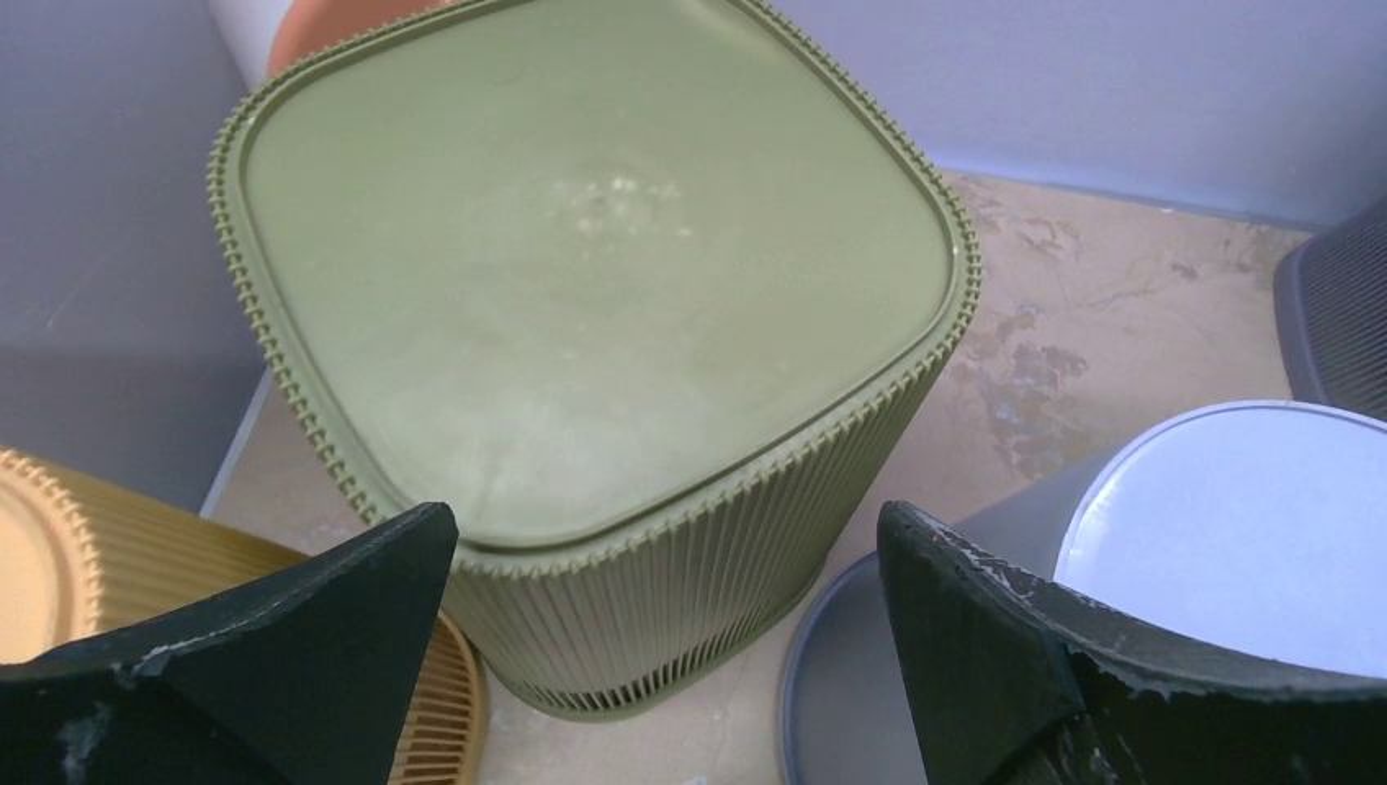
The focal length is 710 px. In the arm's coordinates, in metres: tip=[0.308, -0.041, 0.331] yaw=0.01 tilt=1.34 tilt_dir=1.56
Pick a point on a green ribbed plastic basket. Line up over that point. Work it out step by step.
Green ribbed plastic basket: pixel (599, 244)
Where the gripper would land: (663, 566)
Error right in the picture ≈ -0.022 m
Error up in the picture ≈ 0.087 m
Picture right, in the arm's axes = (cos(yaw), sin(yaw)) = (cos(0.01), sin(0.01)) = (1.000, 0.010)
Picture up, in the arm's axes = (-sin(yaw), cos(yaw)) = (-0.010, 1.000)
Move = error right * picture right + error up * picture up = -0.022 * (1.000, 0.010) + 0.087 * (-0.010, 1.000) = (-0.023, 0.087) m
Target = tip + move = (0.308, -0.041) + (-0.023, 0.087) = (0.285, 0.046) m
Distance to move = sqrt((-0.023)^2 + 0.087^2) = 0.090 m
Already lined up (within 0.02 m)? 0.090 >= 0.02, so no
